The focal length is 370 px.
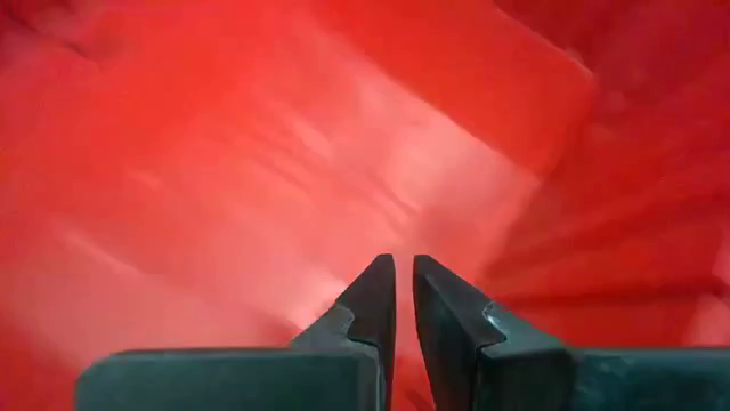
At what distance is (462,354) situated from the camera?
2.52 inches

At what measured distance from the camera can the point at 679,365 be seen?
35 millimetres

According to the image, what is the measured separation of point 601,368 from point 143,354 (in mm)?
44

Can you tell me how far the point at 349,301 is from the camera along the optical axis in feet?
0.244

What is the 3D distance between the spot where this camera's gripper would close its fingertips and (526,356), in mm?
67

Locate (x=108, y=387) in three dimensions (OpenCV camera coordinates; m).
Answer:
(-0.025, 0.017, 0.035)

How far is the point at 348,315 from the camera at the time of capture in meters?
0.068

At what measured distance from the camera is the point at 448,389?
72 mm

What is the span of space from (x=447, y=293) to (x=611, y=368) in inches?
1.72

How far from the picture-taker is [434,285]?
0.270ft

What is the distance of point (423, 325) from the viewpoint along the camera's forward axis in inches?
3.54

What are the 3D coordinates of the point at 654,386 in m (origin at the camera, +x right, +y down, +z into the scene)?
(0.027, 0.017, 0.035)

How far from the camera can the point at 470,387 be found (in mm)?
61

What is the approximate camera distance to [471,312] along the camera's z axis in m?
0.069

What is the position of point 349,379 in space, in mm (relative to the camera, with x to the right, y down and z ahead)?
(-2, 16, 35)

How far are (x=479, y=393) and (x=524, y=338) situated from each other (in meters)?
0.011

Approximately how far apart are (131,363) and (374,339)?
0.116 feet

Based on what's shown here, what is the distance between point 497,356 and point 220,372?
0.037m
